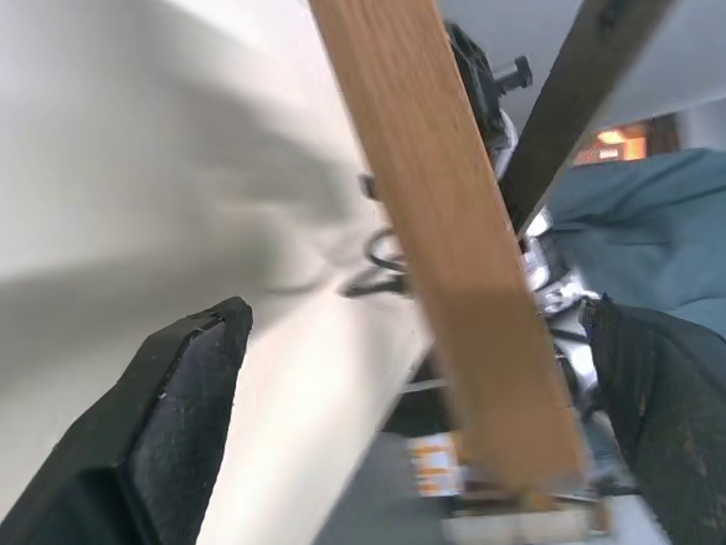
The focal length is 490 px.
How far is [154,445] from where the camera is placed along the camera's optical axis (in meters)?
0.062

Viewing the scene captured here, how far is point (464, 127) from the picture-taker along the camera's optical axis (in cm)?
9.6

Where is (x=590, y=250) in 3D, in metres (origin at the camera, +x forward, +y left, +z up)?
(0.852, -0.401, 0.040)

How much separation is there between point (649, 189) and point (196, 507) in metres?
0.948

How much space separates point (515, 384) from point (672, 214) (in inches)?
34.93

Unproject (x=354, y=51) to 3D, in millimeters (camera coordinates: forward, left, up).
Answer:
(94, 2, 42)

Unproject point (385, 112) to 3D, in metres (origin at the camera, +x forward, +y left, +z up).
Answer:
(0.096, -0.004, 0.031)

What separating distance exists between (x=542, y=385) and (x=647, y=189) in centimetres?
88.7

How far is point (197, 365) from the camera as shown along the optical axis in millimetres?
76

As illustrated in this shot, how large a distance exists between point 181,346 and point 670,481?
74 millimetres

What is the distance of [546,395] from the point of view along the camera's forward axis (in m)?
0.103

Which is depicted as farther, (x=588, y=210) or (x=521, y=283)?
(x=588, y=210)

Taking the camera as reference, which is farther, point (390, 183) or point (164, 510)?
point (390, 183)

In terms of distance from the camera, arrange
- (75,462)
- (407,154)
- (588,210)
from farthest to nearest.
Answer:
(588,210)
(407,154)
(75,462)

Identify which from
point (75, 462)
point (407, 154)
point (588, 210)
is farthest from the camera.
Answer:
point (588, 210)

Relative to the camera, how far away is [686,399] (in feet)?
0.215

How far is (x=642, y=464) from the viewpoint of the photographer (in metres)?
0.076

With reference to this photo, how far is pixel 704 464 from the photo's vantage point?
6.2 cm

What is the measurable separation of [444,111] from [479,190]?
0.67 inches

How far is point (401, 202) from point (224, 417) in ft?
0.172

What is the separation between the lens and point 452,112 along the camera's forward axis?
0.315ft

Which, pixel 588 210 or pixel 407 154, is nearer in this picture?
pixel 407 154

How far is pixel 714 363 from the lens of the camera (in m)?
0.065
